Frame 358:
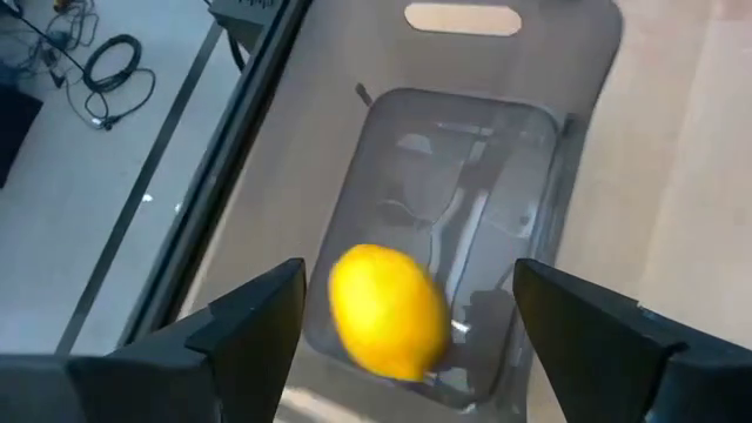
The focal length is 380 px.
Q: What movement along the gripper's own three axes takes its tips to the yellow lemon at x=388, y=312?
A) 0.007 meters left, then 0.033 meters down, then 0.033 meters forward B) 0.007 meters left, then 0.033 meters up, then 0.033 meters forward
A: A
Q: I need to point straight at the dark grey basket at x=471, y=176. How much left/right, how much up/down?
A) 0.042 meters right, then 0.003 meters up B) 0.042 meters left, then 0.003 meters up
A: A
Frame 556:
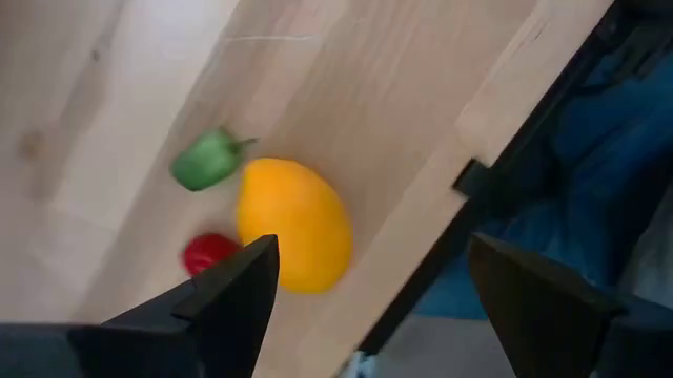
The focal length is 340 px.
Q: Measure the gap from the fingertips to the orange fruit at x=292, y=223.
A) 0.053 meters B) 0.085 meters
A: A
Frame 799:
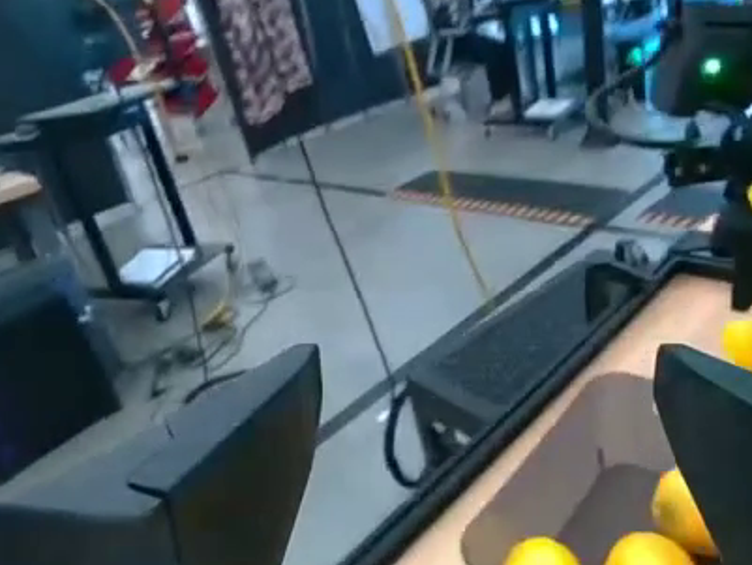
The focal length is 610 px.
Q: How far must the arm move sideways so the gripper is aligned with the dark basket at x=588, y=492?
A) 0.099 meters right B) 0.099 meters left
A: A
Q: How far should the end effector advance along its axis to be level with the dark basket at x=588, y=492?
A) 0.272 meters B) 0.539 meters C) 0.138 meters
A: A
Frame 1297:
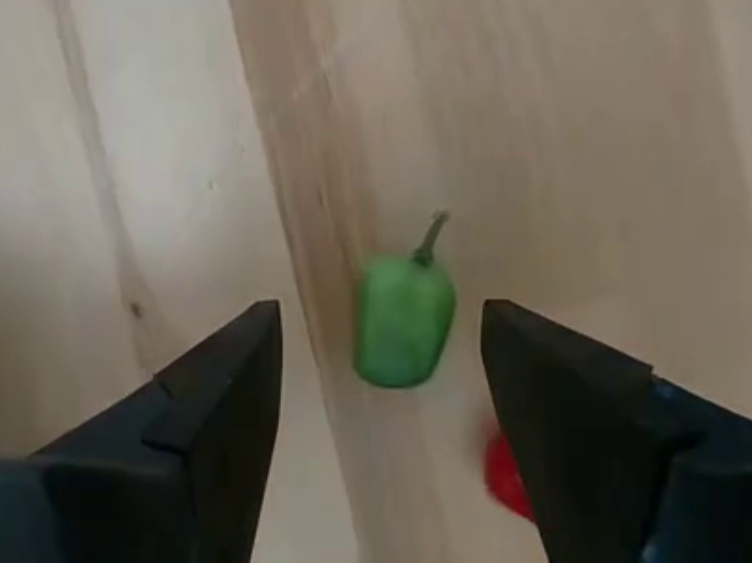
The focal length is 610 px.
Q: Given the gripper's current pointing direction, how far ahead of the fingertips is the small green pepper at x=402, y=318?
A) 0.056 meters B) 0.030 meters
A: B
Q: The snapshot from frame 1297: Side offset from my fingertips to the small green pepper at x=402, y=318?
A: 0.008 meters right
